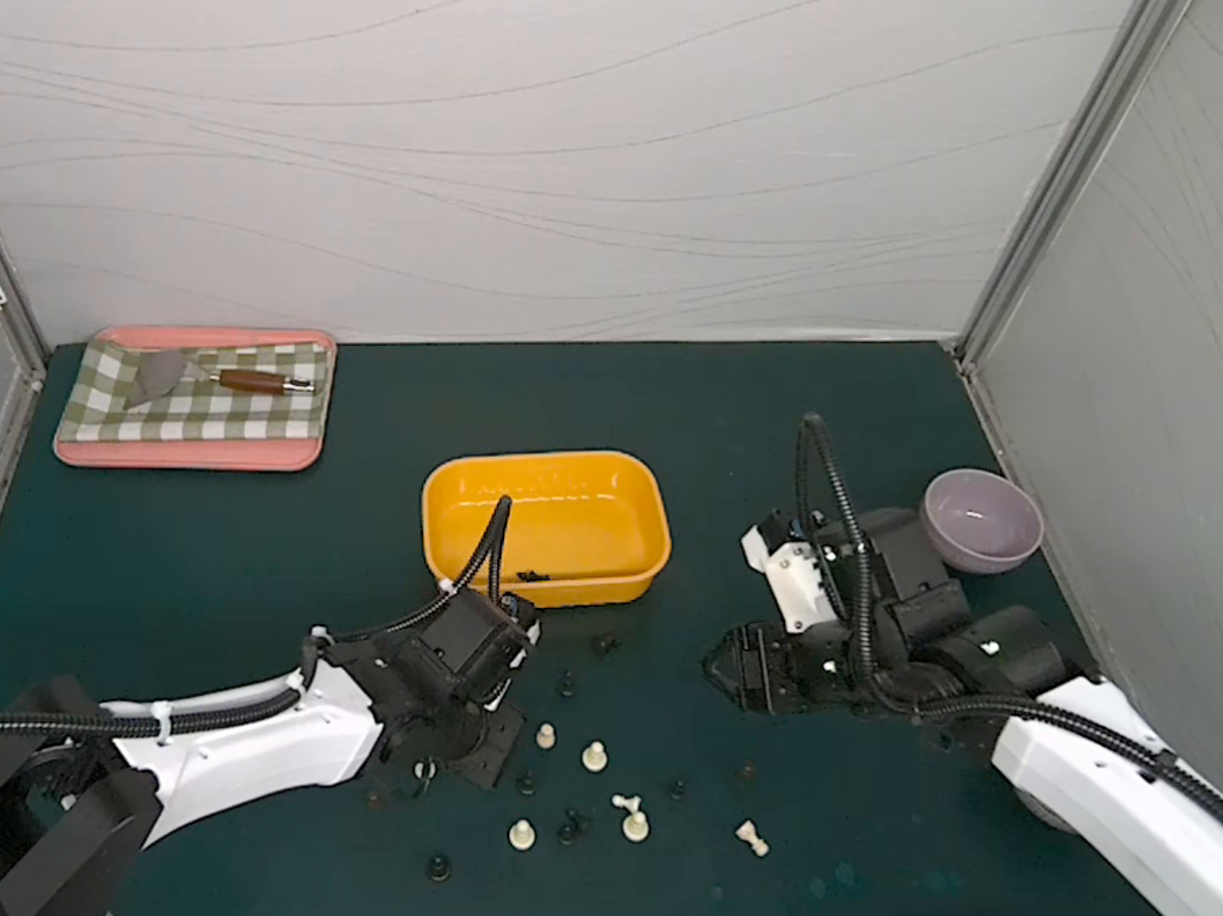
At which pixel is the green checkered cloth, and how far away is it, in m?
(196, 405), 1.173 m
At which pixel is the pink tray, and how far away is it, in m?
(141, 454), 1.129 m
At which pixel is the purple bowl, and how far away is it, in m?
(973, 520), 1.049 m
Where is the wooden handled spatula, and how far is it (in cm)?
(158, 370), 120.7 cm
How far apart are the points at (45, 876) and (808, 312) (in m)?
1.067
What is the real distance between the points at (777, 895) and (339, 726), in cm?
46.2
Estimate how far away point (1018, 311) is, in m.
1.197
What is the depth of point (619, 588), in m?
0.986
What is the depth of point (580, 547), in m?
1.057
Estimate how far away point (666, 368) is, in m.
1.223
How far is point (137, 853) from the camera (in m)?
0.445
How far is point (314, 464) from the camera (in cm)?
111.5
